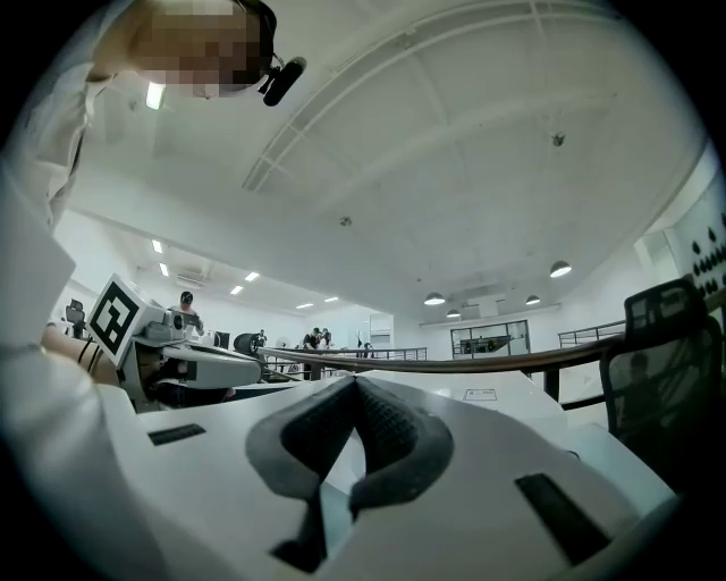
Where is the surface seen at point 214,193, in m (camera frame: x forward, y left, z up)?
(1.871, 2.174, 1.438)

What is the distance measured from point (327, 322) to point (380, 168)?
5790mm

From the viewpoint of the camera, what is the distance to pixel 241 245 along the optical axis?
223.8cm

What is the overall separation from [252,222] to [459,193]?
11.614 feet

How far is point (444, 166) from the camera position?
212.5cm

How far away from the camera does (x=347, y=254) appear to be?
3814 millimetres

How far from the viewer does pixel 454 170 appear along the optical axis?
2.17m

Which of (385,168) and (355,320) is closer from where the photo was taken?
(385,168)

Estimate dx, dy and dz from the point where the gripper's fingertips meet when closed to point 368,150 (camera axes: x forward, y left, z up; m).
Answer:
(1.869, -0.095, 1.985)

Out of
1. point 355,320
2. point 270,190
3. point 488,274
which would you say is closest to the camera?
point 270,190

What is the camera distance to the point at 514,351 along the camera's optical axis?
537.6 cm

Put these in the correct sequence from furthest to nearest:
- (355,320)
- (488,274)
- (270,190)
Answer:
(355,320), (488,274), (270,190)

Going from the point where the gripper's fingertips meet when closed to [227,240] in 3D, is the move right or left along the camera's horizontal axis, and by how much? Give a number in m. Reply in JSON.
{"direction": "left", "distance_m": 1.959}

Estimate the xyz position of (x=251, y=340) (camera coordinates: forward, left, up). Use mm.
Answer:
(1052, 771, -354)

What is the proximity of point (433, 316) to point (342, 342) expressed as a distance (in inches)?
157.32

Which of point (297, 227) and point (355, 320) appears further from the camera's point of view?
point (355, 320)

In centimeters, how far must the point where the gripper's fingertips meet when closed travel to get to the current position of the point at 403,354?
623.8

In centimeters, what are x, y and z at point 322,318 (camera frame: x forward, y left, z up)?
(693.7, 161.3, -115.8)

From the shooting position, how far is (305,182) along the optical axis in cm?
241.7

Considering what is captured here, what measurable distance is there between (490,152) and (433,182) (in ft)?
3.30

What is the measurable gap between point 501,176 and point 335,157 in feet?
8.87

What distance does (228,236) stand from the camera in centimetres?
208.8

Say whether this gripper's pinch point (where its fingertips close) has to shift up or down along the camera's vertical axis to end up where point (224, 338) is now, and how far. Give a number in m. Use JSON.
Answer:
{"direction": "down", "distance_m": 1.227}

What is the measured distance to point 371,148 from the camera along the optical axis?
1939 mm

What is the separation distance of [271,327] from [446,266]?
7.03m

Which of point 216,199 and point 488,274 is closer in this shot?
point 216,199

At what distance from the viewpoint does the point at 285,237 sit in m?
2.78
